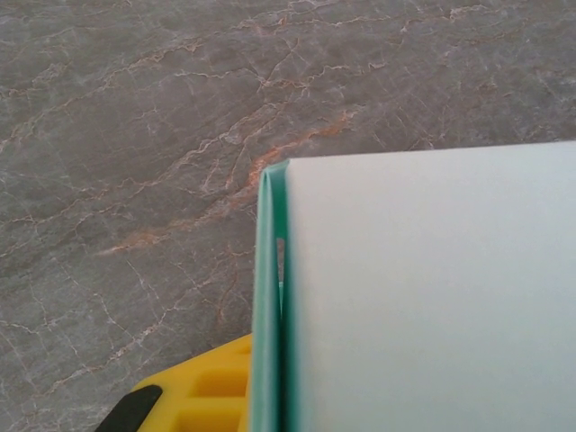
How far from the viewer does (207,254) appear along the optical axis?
0.666ft

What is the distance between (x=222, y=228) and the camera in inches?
8.20

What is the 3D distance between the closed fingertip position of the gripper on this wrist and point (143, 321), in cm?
12.3

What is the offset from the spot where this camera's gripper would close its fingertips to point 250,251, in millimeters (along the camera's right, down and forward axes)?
(-21, -14, 115)

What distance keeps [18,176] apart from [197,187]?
0.320 feet

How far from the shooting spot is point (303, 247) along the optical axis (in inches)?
2.44

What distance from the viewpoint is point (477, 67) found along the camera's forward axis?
276 mm

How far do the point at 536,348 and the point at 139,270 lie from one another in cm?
18.6

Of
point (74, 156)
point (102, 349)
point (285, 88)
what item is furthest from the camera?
point (285, 88)

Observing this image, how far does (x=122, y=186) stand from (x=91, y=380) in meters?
0.103

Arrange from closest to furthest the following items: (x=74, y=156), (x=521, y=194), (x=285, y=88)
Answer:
1. (x=521, y=194)
2. (x=74, y=156)
3. (x=285, y=88)

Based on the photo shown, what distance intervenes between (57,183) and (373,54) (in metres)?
0.227

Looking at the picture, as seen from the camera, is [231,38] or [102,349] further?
[231,38]

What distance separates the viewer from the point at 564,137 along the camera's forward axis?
0.900ft

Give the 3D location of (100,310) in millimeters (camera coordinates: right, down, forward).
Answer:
(-97, 49, 186)

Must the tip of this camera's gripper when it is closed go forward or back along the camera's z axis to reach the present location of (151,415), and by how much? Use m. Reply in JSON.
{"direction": "back", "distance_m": 0.038}

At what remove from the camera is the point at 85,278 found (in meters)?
0.188

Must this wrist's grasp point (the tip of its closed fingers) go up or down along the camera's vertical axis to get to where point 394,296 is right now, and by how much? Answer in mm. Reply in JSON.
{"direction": "up", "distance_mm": 22}

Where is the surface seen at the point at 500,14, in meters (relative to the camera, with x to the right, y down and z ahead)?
(0.183, -0.170, 0.296)

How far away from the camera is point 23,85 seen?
8.18 inches

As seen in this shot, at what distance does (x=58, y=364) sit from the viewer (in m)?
0.176

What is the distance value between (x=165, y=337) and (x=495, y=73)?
306mm

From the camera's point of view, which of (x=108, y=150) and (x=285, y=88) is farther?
(x=285, y=88)

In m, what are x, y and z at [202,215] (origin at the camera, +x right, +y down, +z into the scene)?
(-0.047, -0.001, 0.208)

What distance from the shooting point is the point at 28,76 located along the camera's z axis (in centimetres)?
21.0

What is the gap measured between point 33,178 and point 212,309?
12.4cm
